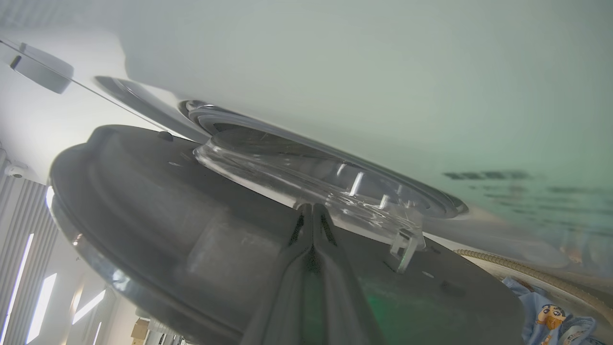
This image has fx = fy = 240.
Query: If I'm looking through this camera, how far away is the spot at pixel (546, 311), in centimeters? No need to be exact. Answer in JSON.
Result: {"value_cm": 34}
